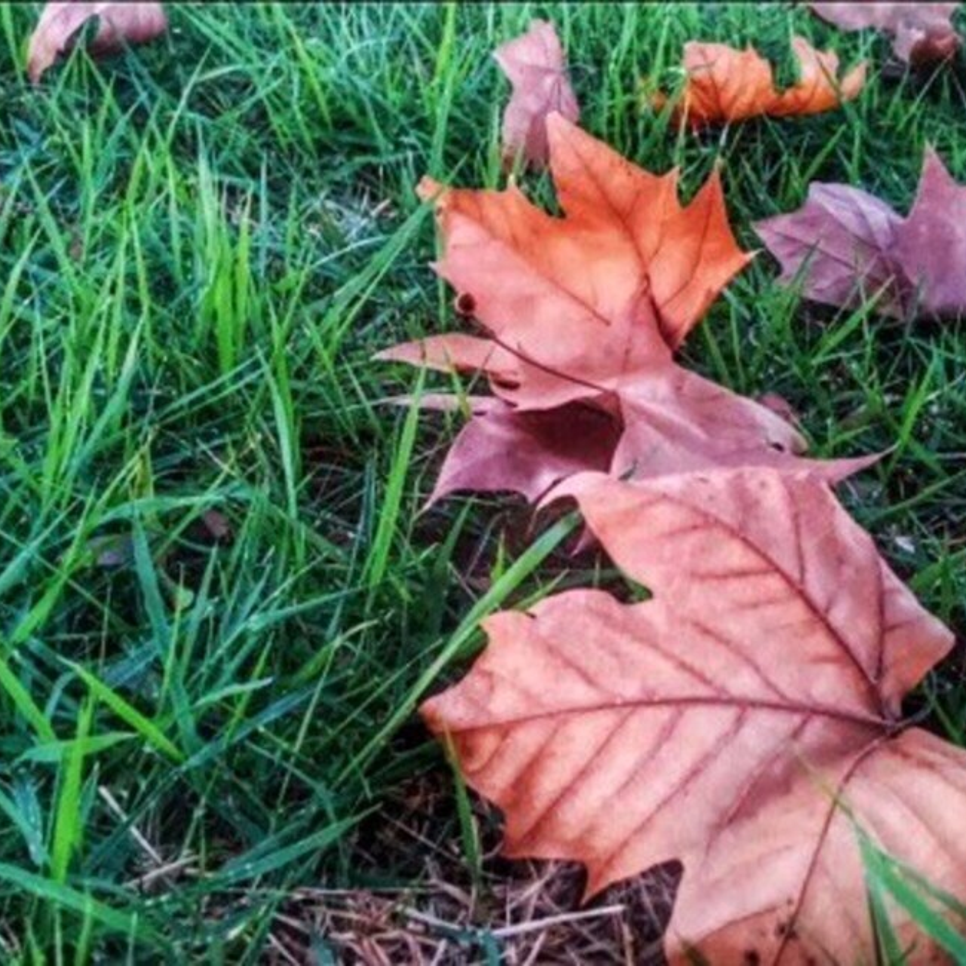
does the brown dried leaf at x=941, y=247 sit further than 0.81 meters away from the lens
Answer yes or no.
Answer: yes
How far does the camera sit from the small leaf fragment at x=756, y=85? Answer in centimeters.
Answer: 113.6 centimeters
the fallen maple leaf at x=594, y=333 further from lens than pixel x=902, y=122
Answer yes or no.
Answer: no
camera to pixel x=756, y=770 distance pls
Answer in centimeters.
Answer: 80.9 centimeters
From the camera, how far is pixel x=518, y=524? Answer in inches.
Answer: 36.9 inches
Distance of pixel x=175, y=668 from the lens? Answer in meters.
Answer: 0.867 meters
